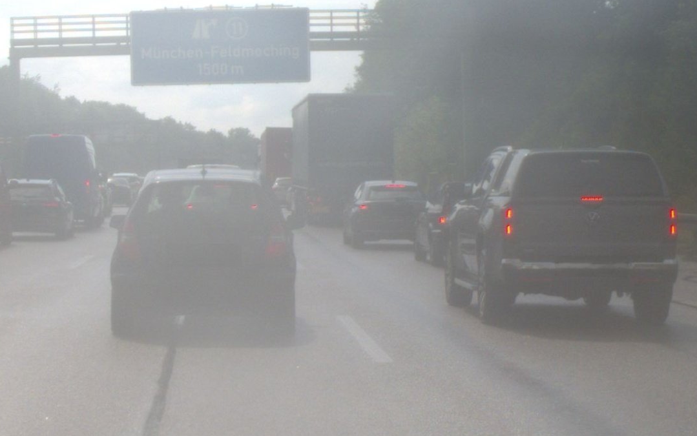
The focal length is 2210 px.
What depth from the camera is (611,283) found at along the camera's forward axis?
21589 millimetres

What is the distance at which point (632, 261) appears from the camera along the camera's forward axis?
21.5m

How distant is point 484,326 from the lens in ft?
73.3

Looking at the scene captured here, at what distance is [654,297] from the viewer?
847 inches

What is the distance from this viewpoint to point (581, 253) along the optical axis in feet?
70.4

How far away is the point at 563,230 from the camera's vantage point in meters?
21.5

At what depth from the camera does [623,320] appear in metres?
21.5

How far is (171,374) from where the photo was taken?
16824mm
